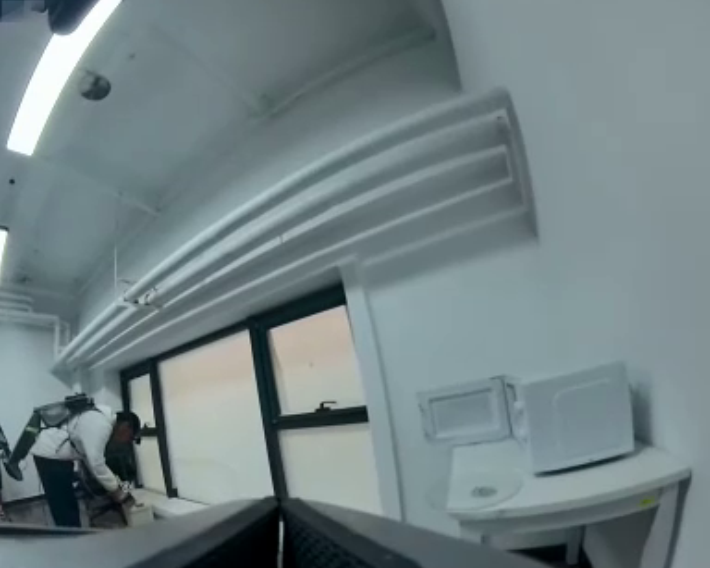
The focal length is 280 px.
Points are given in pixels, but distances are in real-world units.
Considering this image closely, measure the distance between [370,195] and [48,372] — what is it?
462.5 centimetres

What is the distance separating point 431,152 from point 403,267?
1.943 feet

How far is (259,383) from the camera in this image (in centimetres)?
195.3

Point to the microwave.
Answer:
(583, 415)

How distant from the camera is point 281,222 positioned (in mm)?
1544

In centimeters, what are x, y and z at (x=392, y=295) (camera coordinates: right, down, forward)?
(20.8, 5.8, 157.8)

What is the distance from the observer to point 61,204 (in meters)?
1.939

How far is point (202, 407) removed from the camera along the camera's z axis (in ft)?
7.107

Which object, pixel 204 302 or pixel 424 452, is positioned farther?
pixel 204 302

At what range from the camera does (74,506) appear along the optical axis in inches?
34.74

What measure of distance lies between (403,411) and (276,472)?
3.780 feet

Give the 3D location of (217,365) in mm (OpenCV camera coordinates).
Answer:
(-1237, 704, 2233)

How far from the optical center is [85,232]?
93.04 inches

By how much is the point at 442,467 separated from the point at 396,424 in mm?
320

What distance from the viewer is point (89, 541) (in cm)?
3.0

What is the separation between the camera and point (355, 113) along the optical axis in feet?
5.831

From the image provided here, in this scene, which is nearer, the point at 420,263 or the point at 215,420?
the point at 420,263

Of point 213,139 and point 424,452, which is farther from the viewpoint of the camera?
point 213,139
